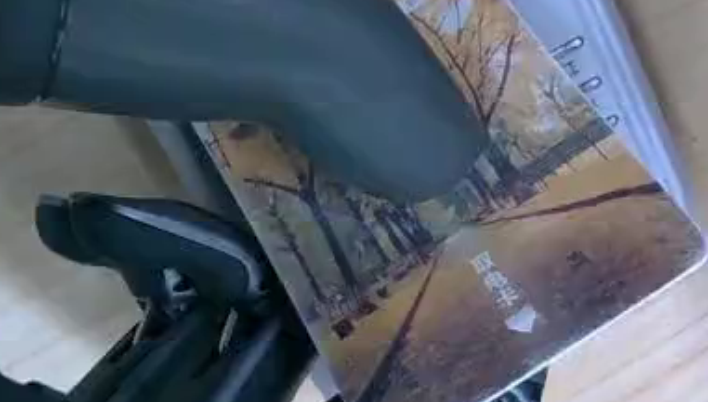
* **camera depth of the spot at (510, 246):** 5 inches
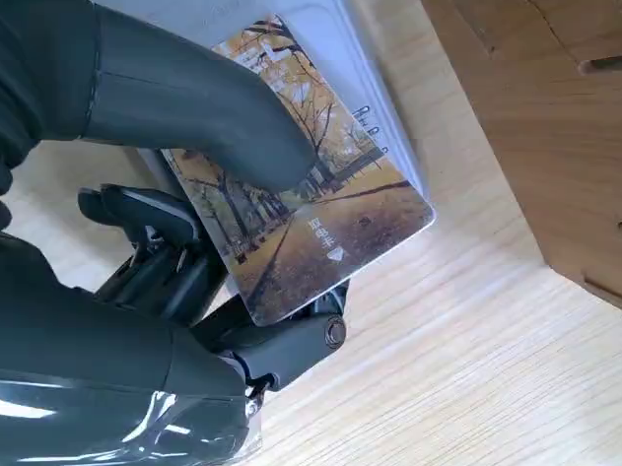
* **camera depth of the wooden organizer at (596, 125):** 5 inches
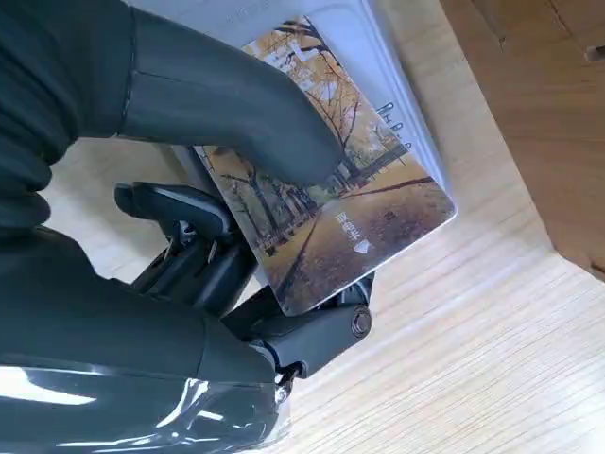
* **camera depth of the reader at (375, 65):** 7 inches
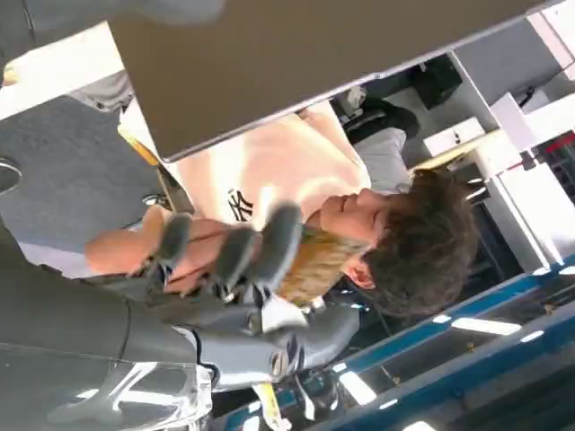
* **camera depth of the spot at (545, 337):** 136 inches
